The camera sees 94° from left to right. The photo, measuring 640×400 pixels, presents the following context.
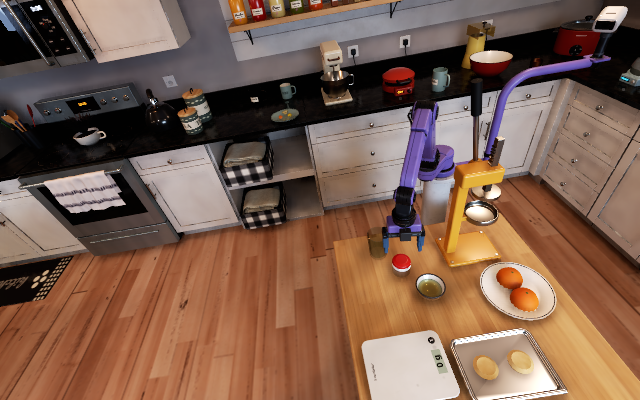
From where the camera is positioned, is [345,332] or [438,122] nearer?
[345,332]

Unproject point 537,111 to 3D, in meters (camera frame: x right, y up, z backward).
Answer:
(1.569, 0.638, -2.169)

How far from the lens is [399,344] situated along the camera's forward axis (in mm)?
846

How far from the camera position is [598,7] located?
7.644 feet

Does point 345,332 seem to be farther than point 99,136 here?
No

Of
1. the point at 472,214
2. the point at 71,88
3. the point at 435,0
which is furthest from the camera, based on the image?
the point at 71,88

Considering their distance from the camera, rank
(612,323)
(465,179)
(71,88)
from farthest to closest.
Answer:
(71,88), (612,323), (465,179)

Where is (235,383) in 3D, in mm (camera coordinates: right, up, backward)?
(-477, -1037, -1700)

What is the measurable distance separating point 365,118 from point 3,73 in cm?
230.7

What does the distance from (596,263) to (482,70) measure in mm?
1451

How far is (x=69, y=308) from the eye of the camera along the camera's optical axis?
2.279m

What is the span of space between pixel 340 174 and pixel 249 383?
1505 millimetres

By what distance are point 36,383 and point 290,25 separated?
2.896m

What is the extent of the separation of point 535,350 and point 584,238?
1794mm

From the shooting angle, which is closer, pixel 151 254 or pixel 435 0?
pixel 435 0

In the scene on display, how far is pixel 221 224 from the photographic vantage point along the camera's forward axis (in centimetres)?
256.5

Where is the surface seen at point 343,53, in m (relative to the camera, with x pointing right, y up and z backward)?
(0.185, 1.153, -2.368)

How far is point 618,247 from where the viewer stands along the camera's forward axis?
195.9 centimetres

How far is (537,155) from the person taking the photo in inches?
93.45

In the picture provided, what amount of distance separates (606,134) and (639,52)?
0.777 metres

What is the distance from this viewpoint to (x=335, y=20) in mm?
2214

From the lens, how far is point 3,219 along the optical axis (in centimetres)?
232.0

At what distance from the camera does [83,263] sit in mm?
2629
